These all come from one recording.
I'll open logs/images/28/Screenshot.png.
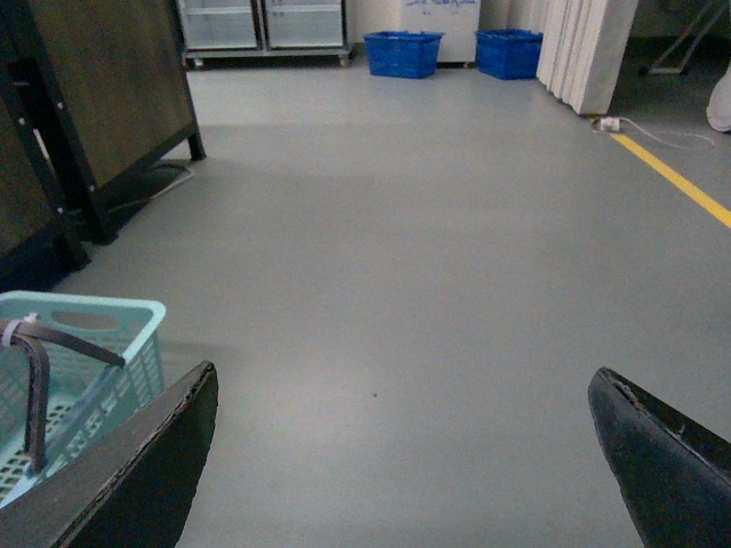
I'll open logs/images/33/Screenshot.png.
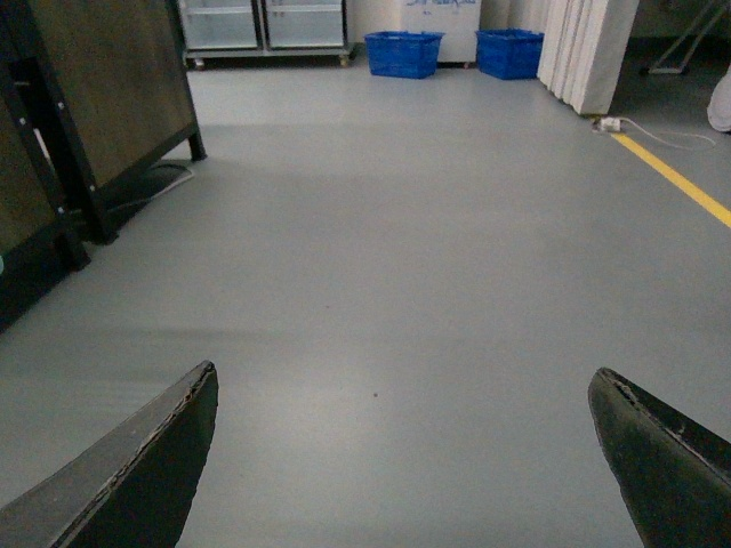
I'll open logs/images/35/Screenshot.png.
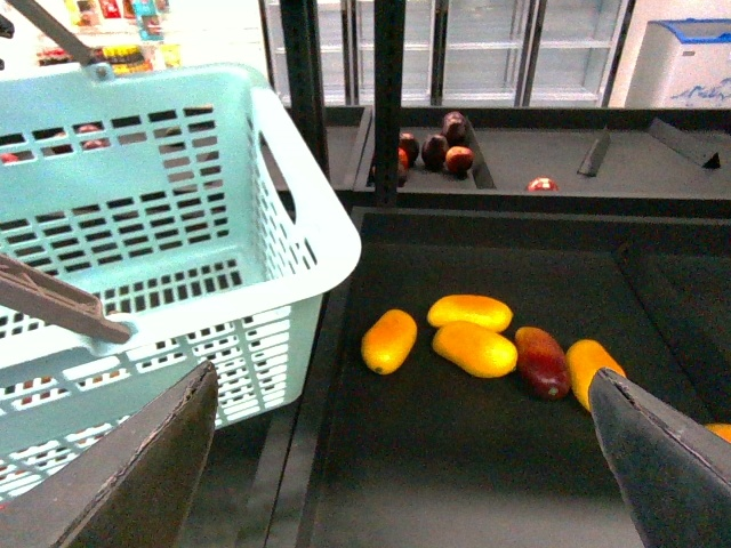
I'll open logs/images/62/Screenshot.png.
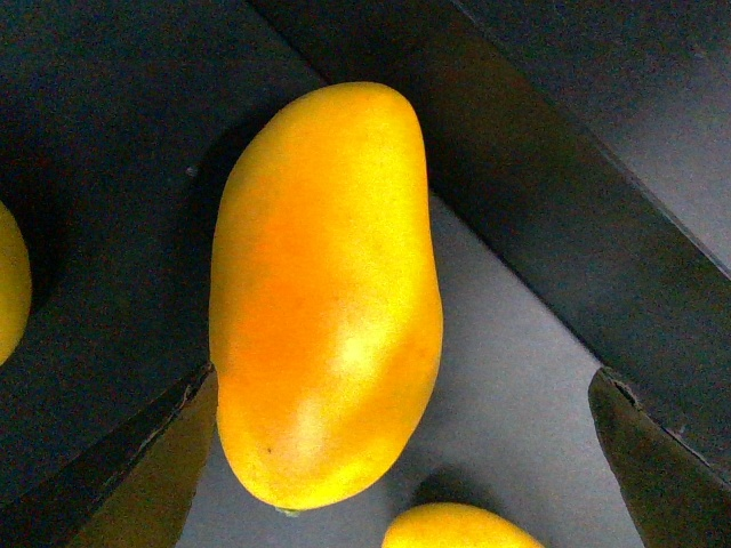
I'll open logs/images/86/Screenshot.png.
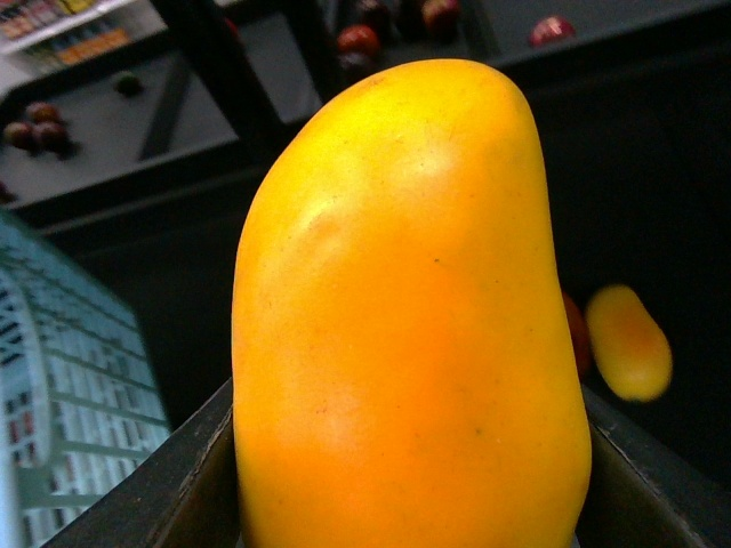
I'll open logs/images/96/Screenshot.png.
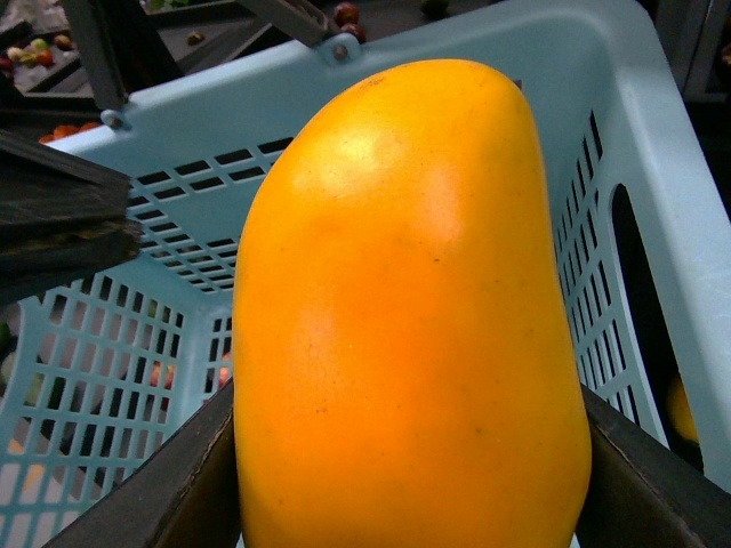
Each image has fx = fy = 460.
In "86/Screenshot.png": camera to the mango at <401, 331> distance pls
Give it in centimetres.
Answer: 6.3 cm
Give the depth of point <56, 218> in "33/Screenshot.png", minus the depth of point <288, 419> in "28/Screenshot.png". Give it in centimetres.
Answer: 33.5 cm
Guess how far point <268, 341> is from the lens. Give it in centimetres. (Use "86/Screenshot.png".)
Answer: 6.9 cm
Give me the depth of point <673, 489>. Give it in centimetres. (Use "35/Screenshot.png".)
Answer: 7.7 cm
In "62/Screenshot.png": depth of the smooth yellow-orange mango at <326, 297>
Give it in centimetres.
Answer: 10.3 cm
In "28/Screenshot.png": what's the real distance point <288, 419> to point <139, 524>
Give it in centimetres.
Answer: 71.1 cm
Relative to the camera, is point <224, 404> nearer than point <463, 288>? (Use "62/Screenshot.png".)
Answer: yes
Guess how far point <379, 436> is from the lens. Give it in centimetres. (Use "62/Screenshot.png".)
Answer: 10.8 cm
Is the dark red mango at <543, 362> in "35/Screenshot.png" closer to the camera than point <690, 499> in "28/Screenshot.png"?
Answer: no
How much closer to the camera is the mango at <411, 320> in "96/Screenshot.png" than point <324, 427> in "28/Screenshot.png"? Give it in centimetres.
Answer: 67.1 cm
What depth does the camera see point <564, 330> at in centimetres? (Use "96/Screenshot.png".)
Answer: 7.3 cm
